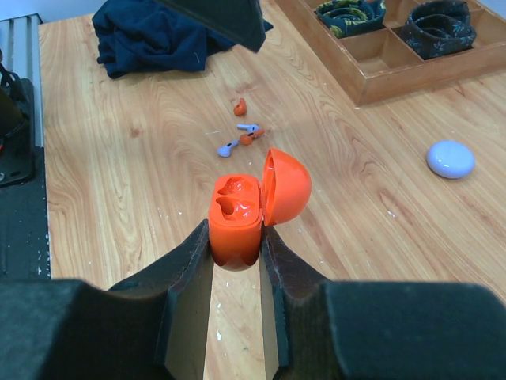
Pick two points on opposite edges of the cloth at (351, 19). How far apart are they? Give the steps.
True size: about 8.7 cm
Opposite edges: (320, 19), (383, 19)
Size in the image = 383 - 320 = 63 px
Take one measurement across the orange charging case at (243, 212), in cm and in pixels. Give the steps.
True size: about 4.7 cm
Opposite edges: (211, 248), (293, 158)
Size in the image = sqrt((293 - 211)^2 + (248 - 158)^2) = 122 px
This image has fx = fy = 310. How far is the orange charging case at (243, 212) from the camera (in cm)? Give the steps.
Depth = focal length * true size / size in the image = 310 * 4.7 / 122 = 11.9 cm
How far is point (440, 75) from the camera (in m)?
0.428
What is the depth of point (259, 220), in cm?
11.5
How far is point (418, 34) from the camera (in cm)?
40.2
